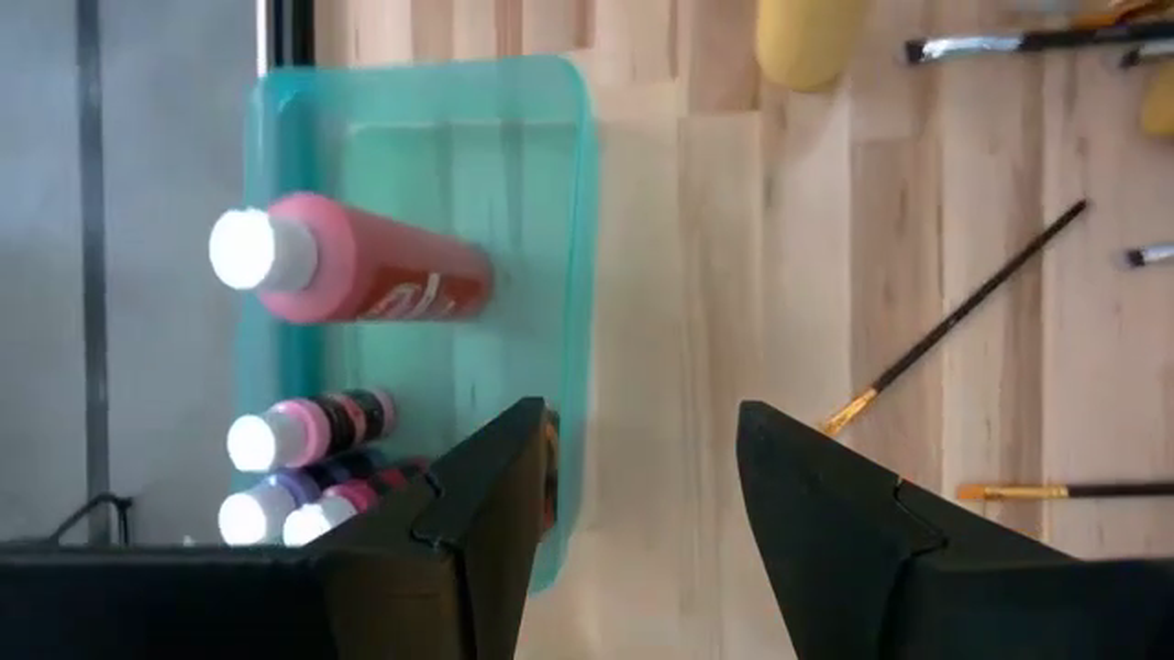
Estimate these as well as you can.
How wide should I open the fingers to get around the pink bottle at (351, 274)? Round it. 0.04 m
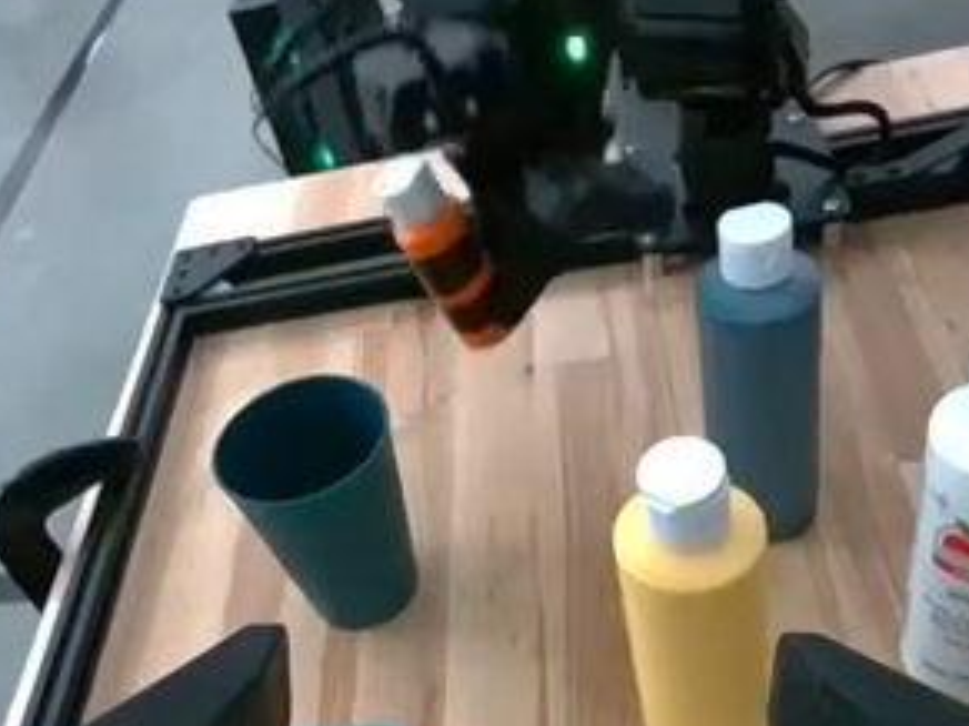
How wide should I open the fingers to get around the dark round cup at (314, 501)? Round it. 0.07 m
